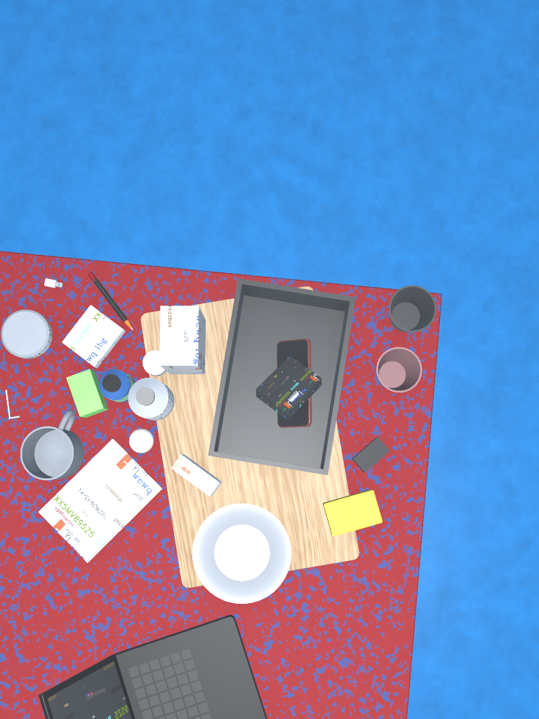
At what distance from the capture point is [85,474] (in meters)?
1.79

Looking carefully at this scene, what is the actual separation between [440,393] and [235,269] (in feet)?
2.12

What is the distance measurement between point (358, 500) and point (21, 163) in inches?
61.00

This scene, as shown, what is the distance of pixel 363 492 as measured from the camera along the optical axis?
175.7 centimetres

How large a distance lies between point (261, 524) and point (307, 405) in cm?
23.5

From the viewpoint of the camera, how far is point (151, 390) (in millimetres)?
1665

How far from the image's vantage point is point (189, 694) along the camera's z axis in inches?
68.87

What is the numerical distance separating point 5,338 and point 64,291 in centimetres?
13.5

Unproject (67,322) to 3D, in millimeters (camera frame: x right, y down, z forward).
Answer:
(-361, -66, 1825)

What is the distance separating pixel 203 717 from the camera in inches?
68.69

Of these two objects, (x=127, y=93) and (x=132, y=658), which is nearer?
(x=132, y=658)

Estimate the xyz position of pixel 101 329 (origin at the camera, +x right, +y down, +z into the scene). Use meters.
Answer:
(-0.296, -0.053, 1.795)

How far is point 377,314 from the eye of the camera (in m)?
1.82

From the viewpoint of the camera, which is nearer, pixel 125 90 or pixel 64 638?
pixel 64 638

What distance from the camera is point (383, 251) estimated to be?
9.099 feet

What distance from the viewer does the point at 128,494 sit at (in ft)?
5.86
